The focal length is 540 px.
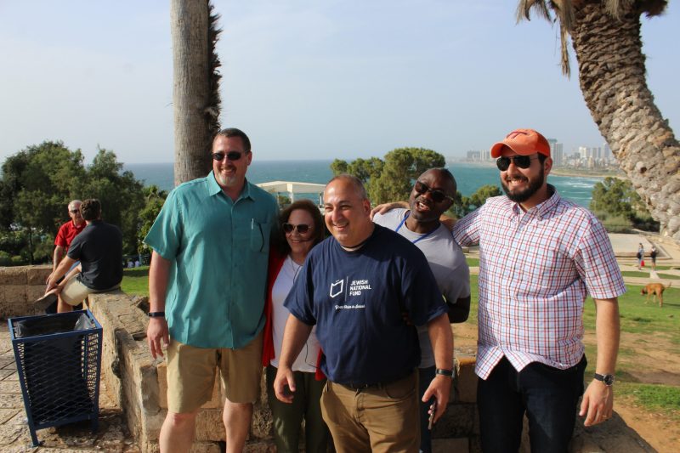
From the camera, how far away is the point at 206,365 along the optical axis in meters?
3.25

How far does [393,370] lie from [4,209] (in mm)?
39916

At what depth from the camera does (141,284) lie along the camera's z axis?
15.3m

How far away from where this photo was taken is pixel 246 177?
11.3ft

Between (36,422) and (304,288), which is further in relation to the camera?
(36,422)

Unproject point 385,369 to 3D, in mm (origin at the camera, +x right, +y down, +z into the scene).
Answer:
(222, 698, 2643)

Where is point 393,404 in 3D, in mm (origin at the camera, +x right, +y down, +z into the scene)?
(264, 887, 2688)

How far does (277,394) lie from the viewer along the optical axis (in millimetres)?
2930

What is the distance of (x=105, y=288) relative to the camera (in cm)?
626

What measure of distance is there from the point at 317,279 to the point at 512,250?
39.4 inches

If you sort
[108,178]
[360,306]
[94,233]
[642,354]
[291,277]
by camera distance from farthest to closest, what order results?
[108,178], [642,354], [94,233], [291,277], [360,306]

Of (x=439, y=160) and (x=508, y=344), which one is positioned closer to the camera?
(x=508, y=344)

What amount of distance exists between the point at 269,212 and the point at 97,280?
3675 millimetres

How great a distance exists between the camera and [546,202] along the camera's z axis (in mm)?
2695

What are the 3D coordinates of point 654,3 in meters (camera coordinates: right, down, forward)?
(4.08, -2.88, 7.00)

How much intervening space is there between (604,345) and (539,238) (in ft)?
1.92

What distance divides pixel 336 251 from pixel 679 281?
1051 inches

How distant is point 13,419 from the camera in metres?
4.77

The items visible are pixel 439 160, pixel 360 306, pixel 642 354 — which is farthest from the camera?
pixel 439 160

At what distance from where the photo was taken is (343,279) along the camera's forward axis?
2629mm

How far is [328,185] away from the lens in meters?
2.72

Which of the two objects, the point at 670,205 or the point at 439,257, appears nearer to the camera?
the point at 439,257

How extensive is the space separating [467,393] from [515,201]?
1.54 m
